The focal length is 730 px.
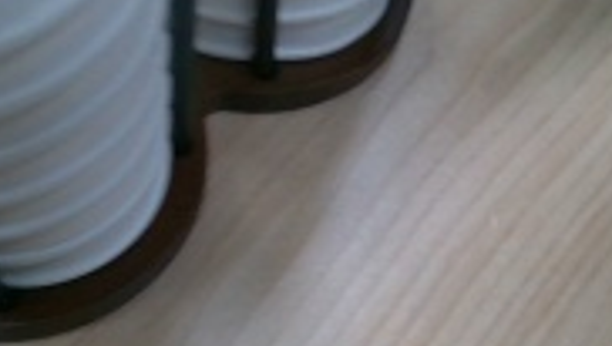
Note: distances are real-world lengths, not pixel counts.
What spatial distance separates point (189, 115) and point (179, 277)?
0.044m

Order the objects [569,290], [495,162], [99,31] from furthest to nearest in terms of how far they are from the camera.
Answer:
[495,162], [569,290], [99,31]

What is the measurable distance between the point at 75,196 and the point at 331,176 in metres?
0.089

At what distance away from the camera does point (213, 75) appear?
0.223 metres

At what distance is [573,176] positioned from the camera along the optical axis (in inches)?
9.20

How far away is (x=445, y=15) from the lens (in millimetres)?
264

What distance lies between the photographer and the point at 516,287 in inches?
8.27

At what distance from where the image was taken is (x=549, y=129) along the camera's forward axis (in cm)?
24.3

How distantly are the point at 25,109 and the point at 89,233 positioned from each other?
1.95 inches

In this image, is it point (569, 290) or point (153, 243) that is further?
point (569, 290)

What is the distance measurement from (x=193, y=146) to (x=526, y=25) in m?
0.129

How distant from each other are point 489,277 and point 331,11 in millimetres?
88

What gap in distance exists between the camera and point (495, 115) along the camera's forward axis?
0.243 m

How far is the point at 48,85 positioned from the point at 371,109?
0.130 meters

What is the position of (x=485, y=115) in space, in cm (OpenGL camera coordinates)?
(5.7, 1.8, -24.2)

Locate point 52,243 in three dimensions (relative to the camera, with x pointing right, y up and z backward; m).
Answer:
(-0.057, -0.016, -0.160)

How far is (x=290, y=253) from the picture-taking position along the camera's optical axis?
20.6 centimetres

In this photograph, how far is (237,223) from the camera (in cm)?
20.9

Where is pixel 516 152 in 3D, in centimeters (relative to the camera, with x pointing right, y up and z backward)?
(6.5, 0.6, -23.6)

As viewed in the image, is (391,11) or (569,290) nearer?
(569,290)

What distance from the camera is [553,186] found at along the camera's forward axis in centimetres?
23.0

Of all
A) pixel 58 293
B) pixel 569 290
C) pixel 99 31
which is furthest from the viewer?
pixel 569 290

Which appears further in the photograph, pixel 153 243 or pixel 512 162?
pixel 512 162
